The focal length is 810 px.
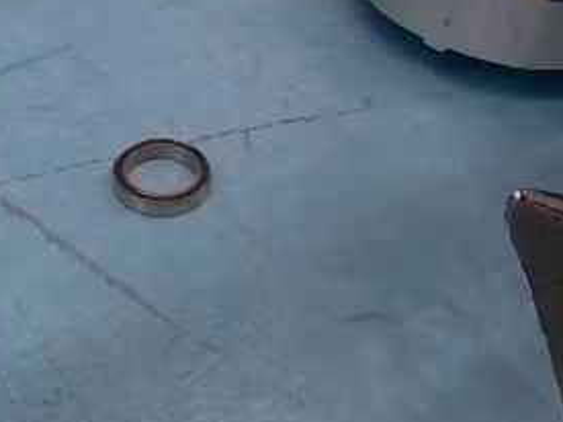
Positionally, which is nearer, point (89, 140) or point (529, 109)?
point (89, 140)

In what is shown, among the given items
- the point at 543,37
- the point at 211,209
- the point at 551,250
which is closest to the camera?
the point at 551,250

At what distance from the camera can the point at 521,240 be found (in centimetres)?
11.0

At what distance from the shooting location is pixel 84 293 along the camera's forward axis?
144 mm

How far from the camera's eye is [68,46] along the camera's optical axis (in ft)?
0.669

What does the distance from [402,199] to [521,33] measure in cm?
5.7

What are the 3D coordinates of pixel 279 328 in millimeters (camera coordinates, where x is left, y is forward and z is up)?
(1, 144, -20)

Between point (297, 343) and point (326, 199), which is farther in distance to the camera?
point (326, 199)

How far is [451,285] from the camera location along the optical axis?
157mm

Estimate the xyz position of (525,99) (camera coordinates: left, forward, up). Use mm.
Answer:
(-59, 206, 28)

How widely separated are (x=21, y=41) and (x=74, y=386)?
0.357ft

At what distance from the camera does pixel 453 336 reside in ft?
0.486

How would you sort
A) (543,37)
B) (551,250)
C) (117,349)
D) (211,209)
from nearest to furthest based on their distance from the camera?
(551,250) → (117,349) → (211,209) → (543,37)

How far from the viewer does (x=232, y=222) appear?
0.530ft

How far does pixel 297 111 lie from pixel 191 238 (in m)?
0.051

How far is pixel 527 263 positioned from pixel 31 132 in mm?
111

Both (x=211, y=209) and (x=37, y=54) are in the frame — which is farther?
(x=37, y=54)

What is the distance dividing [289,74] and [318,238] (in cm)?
5.9

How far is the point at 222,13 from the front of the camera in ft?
0.739

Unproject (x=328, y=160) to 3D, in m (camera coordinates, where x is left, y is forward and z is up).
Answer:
(-0.010, 0.180, 0.011)

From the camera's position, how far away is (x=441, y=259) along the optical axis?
16.2 centimetres

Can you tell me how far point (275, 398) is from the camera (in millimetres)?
134

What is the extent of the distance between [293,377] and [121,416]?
1.14 inches
